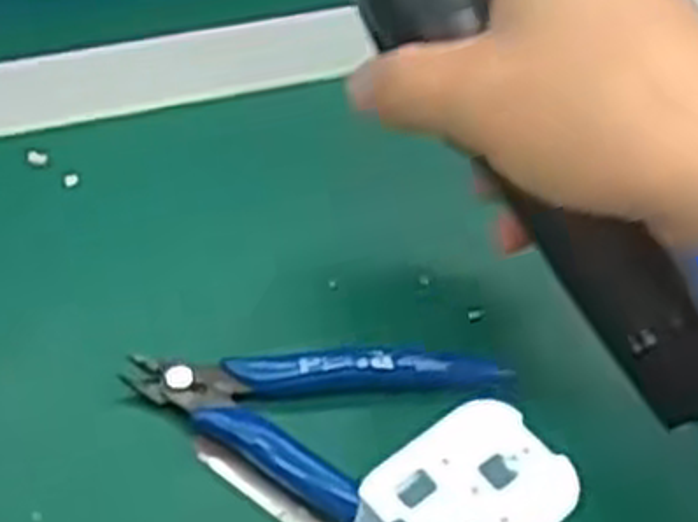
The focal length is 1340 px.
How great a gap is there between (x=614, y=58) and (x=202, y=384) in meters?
0.165

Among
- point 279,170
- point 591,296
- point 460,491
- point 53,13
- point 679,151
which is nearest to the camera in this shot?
point 460,491

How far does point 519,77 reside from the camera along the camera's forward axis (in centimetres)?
34.6

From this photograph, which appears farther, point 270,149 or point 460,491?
point 270,149

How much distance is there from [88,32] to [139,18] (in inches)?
0.94

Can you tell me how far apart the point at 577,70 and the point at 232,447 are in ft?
0.506

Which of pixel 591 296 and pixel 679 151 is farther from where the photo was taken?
pixel 591 296

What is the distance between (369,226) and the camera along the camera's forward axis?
0.483m

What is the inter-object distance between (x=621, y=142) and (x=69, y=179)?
0.225 metres

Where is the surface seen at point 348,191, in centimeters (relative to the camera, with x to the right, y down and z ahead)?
(0.0, -2.5, 49.1)

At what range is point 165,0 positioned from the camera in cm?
59.9

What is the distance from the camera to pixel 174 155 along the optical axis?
1.612ft

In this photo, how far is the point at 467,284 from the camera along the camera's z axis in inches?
18.43

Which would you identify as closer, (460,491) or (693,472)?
(460,491)

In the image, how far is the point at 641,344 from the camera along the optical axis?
0.372 meters

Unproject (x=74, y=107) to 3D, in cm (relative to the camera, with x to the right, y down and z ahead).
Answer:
(-10.2, -5.7, 50.4)

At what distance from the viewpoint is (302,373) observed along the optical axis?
418 millimetres

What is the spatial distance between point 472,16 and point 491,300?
0.113m

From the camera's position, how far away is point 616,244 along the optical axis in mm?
376

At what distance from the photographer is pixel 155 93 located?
19.95 inches

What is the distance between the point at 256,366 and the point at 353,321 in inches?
2.06

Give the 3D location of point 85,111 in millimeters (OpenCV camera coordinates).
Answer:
(-98, -56, 503)

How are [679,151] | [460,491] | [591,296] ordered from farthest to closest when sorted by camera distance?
[591,296]
[679,151]
[460,491]
